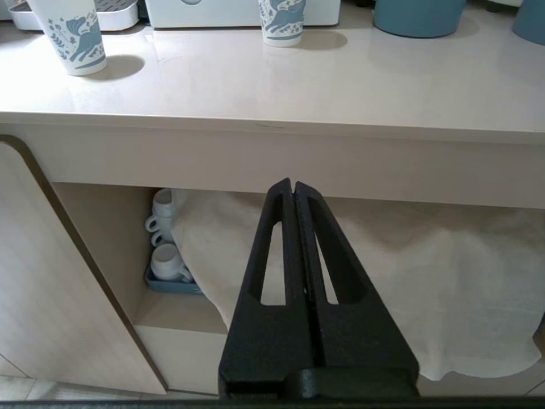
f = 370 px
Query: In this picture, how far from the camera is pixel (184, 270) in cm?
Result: 76.0
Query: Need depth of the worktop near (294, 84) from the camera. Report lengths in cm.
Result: 41.6
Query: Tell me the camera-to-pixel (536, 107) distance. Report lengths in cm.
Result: 37.8
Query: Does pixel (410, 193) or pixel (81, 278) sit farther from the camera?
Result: pixel (81, 278)
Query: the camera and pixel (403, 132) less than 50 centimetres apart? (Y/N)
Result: Y.
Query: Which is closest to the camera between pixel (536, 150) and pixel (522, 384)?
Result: pixel (536, 150)
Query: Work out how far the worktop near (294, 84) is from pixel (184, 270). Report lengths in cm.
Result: 48.4
